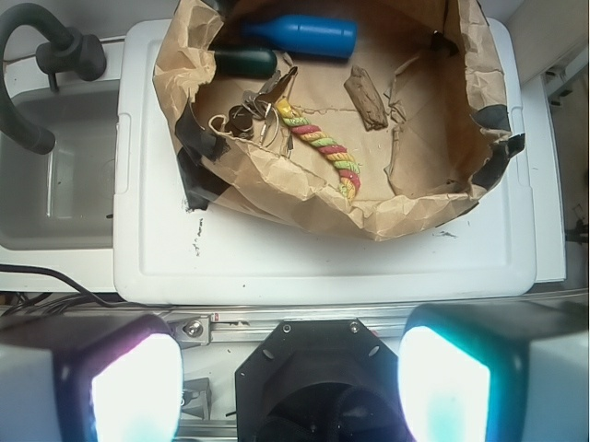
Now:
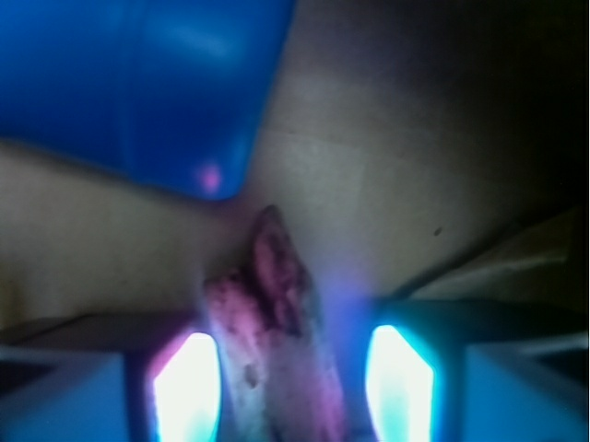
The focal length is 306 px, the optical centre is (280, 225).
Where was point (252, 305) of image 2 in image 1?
[357, 78]
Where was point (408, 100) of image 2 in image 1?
[379, 40]
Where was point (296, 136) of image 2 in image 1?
[358, 52]
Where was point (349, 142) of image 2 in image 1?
[369, 51]
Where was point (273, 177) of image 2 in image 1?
[355, 60]
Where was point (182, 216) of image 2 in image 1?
[339, 71]
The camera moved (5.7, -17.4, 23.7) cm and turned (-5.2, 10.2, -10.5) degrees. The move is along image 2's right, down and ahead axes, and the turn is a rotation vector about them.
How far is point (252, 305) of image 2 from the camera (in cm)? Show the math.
In image 1: (357, 78)
Lens distortion: small
With the camera's turn undone = (357, 78) rotated by (5.2, -10.2, 10.5) degrees = (331, 61)
Parallax in y = 61 - 305 = -244 px
Pixels from centre = 61 - 225 = -164 px
Depth = (focal length * move down - pixels from centre * move ahead) / parallax = (306 * (-17.4) - (-164) * 23.7) / (-244) = (-5324.4 - (-3886.8)) / (-244) = -1437.6 / (-244) = 5.9 cm
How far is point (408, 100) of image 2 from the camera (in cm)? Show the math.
In image 1: (379, 40)
Lens distortion: too large to triangulate
Estimated depth ≈ 6.5 cm
